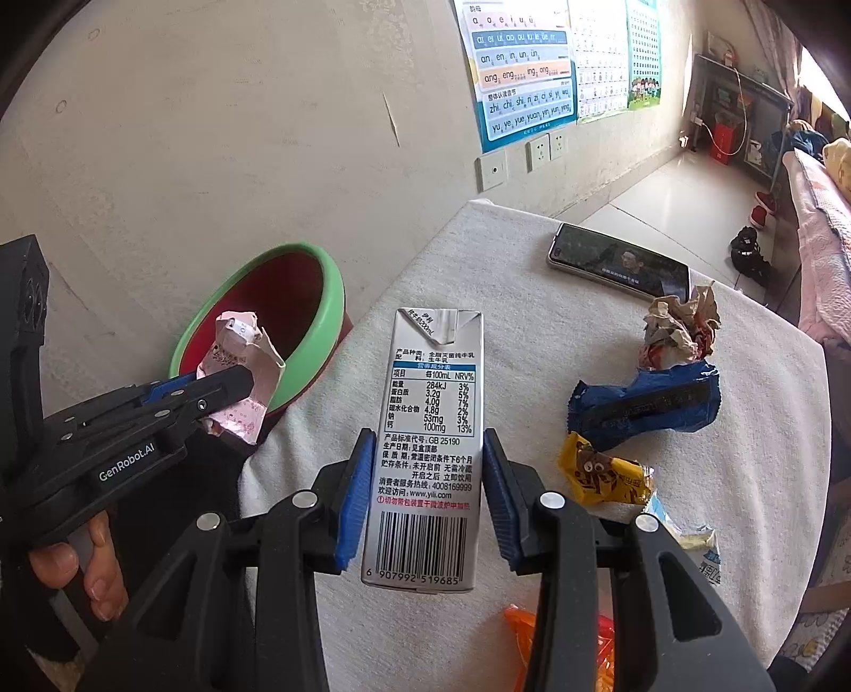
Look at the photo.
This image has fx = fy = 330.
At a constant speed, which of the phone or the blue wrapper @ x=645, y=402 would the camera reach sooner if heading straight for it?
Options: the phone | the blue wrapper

the blue wrapper

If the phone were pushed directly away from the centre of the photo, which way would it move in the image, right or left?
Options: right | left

right

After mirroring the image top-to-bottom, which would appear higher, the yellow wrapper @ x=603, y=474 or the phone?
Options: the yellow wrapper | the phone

the yellow wrapper

